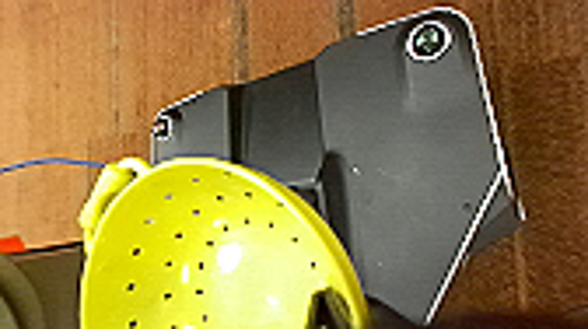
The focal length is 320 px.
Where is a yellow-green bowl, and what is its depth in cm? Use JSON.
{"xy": [211, 250], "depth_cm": 16.0}
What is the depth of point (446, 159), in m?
0.405
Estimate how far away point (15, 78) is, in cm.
162.4
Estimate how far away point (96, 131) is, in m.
1.275
